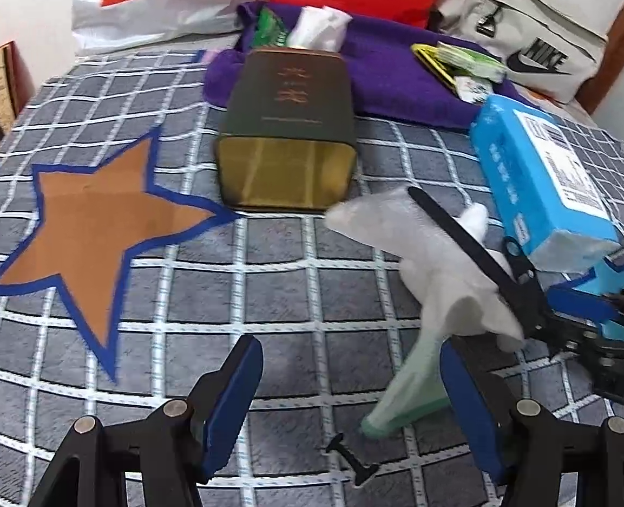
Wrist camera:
Prompt: Estimate, in the real 3D scene, the distance from the blue tissue pack at (540, 173) to the grey checked bedcover at (302, 270). Report lengths in millimeters. Use a full sentence.
Response: distance from the blue tissue pack at (540, 173) to the grey checked bedcover at (302, 270) is roughly 184 millimetres

Prompt: The point at (532, 182) vs the dark tissue box at (291, 129), which is nearer the lens? Use a full sentence.
Response: Depth-wise, of the point at (532, 182) and the dark tissue box at (291, 129), the nearer is the dark tissue box at (291, 129).

Prompt: Relative to the camera, is the grey checked bedcover at (302, 270) nearer than the point at (490, 195)? (Y/N)
Response: Y

Prompt: Is the beige Nike pouch at (524, 37) less than 170 millimetres out from the lens? (Y/N)
Response: N

Prompt: How far is the blue tissue pack at (540, 173) from where the picture was taken (millimeters)? Use a full sentence.
Response: Relative to the camera, the blue tissue pack at (540, 173) sits at a depth of 196 millimetres.

Prompt: I'm trying to figure out if the point at (117, 250) or the point at (593, 174) is closer to the camera. Which? Use a full sentence.
Response: Of the point at (117, 250) and the point at (593, 174), the camera is closer to the point at (117, 250).

